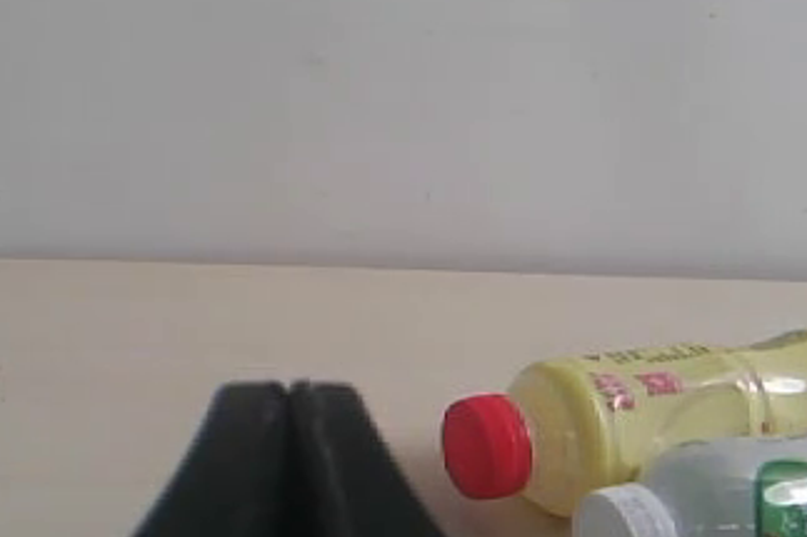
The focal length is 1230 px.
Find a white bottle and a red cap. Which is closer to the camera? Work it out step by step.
White bottle: at (730, 528), depth ≈ 43.6 cm
Red cap: at (485, 445), depth ≈ 49.1 cm
Compare the depths: 43.6 < 49.1
Answer: white bottle
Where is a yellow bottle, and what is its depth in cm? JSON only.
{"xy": [575, 428], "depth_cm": 48.9}
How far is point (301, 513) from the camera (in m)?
0.095
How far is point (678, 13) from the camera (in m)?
0.720
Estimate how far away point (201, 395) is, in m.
0.579
